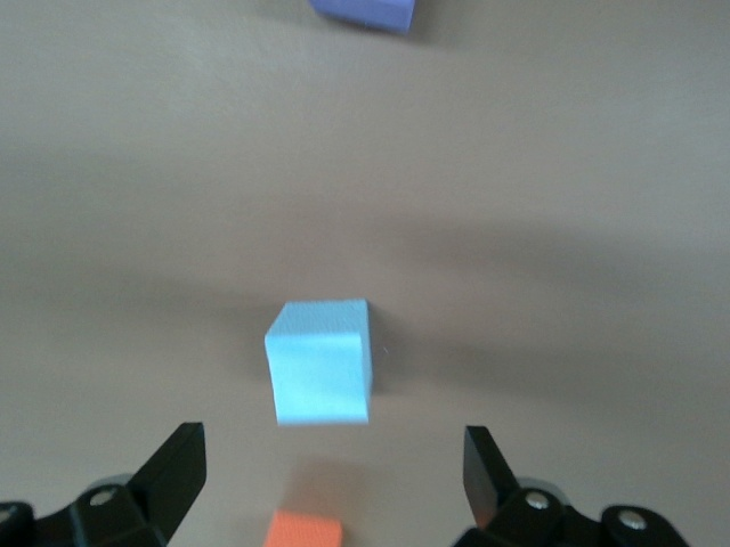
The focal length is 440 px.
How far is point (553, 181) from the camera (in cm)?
29.6
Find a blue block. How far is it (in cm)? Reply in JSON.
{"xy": [322, 361], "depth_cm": 25.6}
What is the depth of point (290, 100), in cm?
29.0
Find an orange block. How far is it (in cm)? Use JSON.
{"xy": [306, 529], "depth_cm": 38.0}
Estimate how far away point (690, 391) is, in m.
0.33
